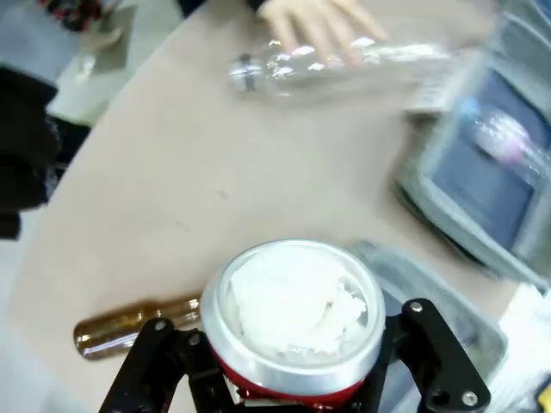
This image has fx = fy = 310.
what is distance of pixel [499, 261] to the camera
266 millimeters.
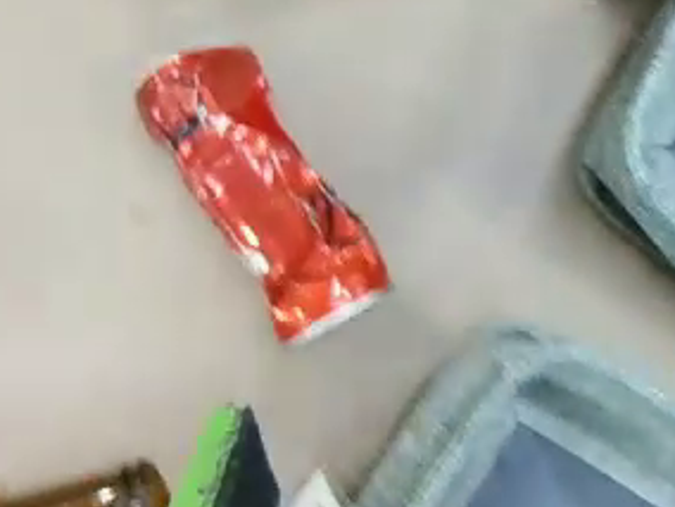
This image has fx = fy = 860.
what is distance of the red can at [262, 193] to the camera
330 millimeters.
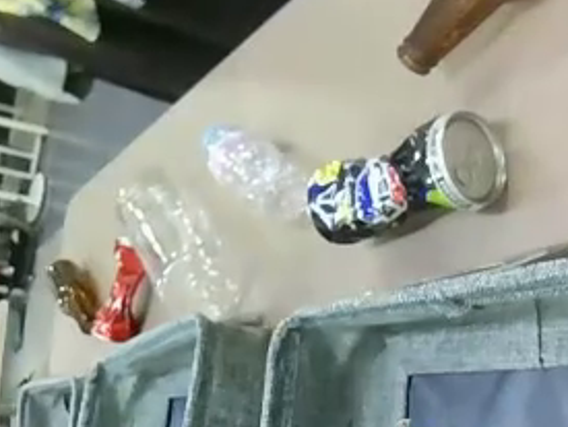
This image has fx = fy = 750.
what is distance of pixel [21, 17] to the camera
1203 millimeters.
